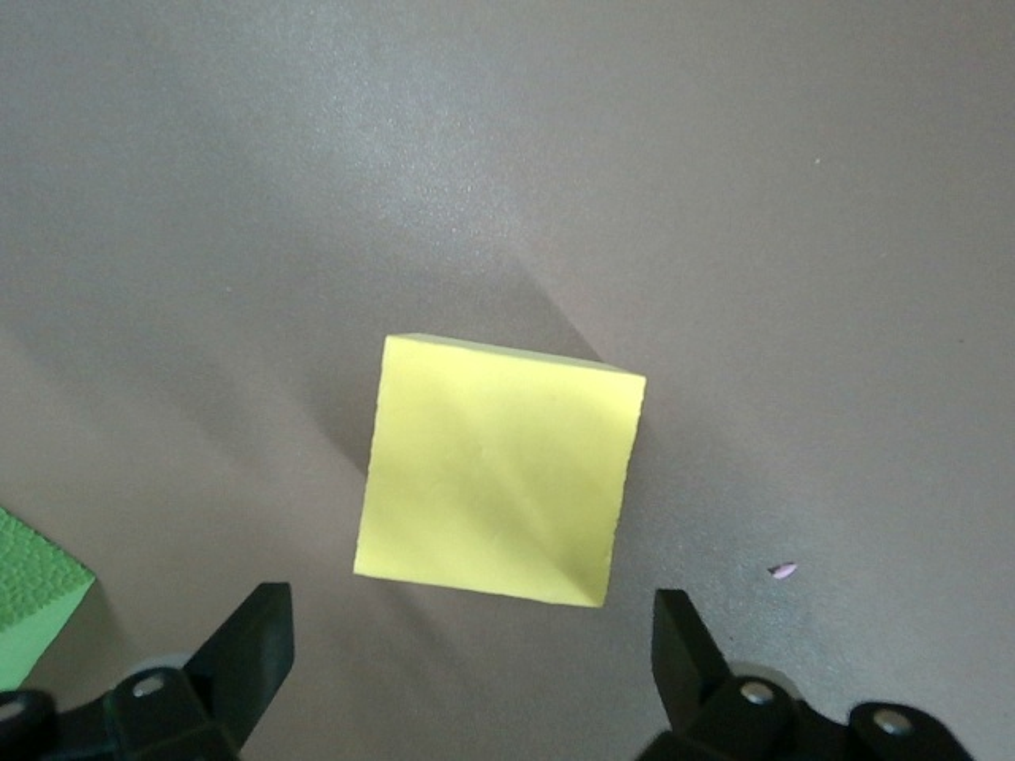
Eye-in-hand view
Set the gripper width for the yellow block: how wide is it in millimetres? Roughly is fine.

62 mm

